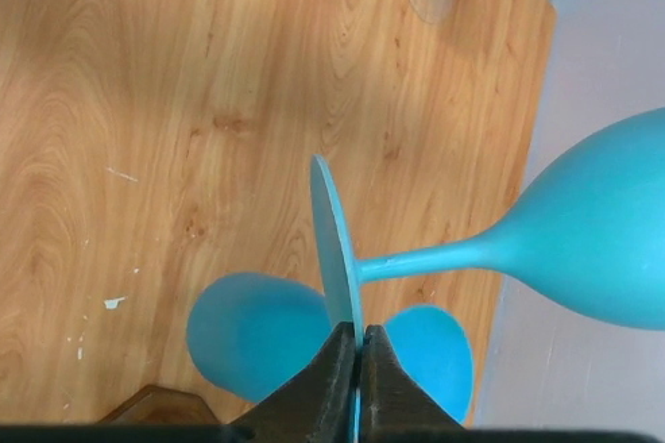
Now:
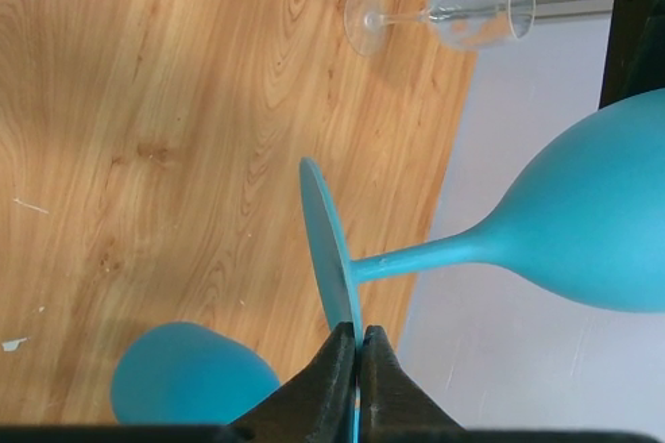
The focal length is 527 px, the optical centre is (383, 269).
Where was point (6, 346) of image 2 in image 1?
[107, 304]
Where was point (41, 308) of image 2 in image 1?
[135, 270]
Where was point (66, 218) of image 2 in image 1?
[153, 185]
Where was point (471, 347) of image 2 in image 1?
[571, 319]
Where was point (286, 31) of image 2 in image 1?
[349, 3]
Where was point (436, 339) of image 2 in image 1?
[532, 314]
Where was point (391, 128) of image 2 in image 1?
[467, 96]
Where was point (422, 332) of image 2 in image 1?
[517, 308]
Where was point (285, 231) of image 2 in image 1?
[362, 201]
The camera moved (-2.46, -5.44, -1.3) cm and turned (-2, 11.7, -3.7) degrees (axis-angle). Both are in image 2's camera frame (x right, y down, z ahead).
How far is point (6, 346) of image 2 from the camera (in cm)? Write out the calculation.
Match in image 1: (107, 304)
Lens distortion: small
With the camera's turn undone = (107, 304) rotated by (2, -11.7, 3.7) degrees = (-50, 265)
Shift in y = 265 - 346 = -81 px
Pixels from centre = 265 - 269 = -4 px
Depth = (focal length * move down - pixels from centre * move ahead) / shift = (527 * (-5.44) - (-4) * (-1.3)) / (-81) = (-2866.88 - 5.2) / (-81) = -2872.08 / (-81) = 35.5 cm
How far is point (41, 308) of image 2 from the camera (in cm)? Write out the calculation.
Match in image 1: (135, 270)
Lens distortion: small
With the camera's turn undone = (135, 270) rotated by (2, -11.7, 3.7) degrees = (-12, 229)
Shift in y = 229 - 308 = -79 px
Pixels from centre = 229 - 269 = -40 px
Depth = (focal length * move down - pixels from centre * move ahead) / shift = (527 * (-5.44) - (-40) * (-1.3)) / (-79) = (-2866.88 - 52) / (-79) = -2918.88 / (-79) = 36.9 cm
